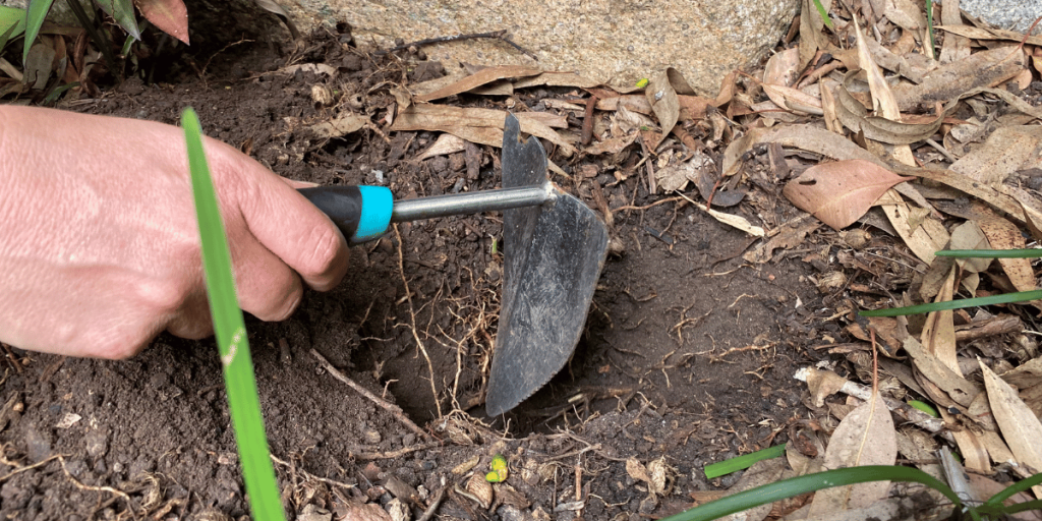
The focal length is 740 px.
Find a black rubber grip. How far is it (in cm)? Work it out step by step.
Pixel: (338, 206)
Opposite edges: (300, 188), (357, 222)
Span in pixels = √((357 - 300)² + (222 - 188)²) = 66 px
Physical span ≈ 2.4 cm
Distance = focal length × physical span / span in pixels = 740 × 2.4 / 66 = 26.9 cm
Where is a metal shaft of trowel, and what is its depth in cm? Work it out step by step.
Pixel: (470, 204)
Opposite edges: (391, 212), (554, 192)
Span in pixels = √((554 - 391)² + (212 - 192)²) = 164 px
Physical span ≈ 6.5 cm
Distance = focal length × physical span / span in pixels = 740 × 6.5 / 164 = 29.3 cm
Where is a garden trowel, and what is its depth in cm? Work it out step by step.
Pixel: (529, 258)
Opposite edges: (316, 187), (581, 328)
Span in pixels = √((581 - 316)² + (328 - 187)²) = 300 px
Physical span ≈ 12.9 cm
Distance = focal length × physical span / span in pixels = 740 × 12.9 / 300 = 31.8 cm
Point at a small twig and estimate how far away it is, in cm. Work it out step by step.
Pixel: (413, 317)
Opposite edges: (394, 226), (440, 416)
Span in pixels = √((440 - 394)² + (416 - 226)²) = 195 px
Physical span ≈ 9.3 cm
Distance = focal length × physical span / span in pixels = 740 × 9.3 / 195 = 35.3 cm
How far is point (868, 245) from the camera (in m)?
0.338
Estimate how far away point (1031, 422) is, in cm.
27.0
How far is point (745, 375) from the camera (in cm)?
32.9
